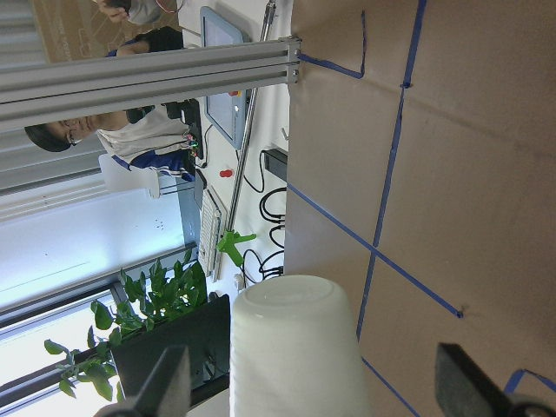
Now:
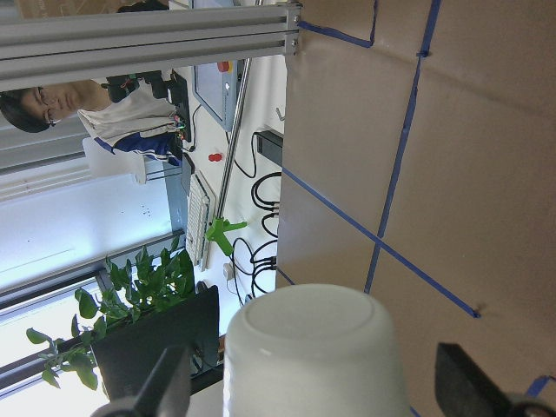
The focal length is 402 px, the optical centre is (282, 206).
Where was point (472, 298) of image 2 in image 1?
[456, 300]
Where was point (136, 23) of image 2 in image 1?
[157, 63]
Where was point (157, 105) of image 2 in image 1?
[171, 124]
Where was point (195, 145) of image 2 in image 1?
[207, 162]
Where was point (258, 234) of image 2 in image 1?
[266, 245]
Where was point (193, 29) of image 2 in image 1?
[205, 65]
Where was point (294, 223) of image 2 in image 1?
[298, 234]
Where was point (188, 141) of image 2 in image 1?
[201, 158]
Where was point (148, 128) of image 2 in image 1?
[163, 145]
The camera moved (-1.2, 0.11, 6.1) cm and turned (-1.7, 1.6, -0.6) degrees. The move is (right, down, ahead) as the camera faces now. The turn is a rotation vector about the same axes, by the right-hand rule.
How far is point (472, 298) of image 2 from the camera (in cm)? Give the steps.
Match in image 1: (456, 300)
Lens distortion: small
With the camera's turn undone = (456, 300) rotated by (1.7, -1.6, 0.6) degrees = (441, 288)
Shift in x = 441 - 472 = -31 px
Pixels from centre = 441 - 282 = 159 px
Depth = (focal length * move right - pixels from centre * move ahead) / shift = (402 * (-1.2) - 159 * 6.1) / (-31) = (-482.4 - 969.9) / (-31) = -1452.3 / (-31) = 46.8 cm
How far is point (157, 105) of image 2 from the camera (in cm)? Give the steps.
Match in image 1: (171, 124)
Lens distortion: small
With the camera's turn undone = (171, 124) rotated by (1.7, -1.6, 0.6) degrees = (159, 110)
Shift in y = 110 - 105 = 5 px, too small to triangulate
Depth ~ 148.2 cm
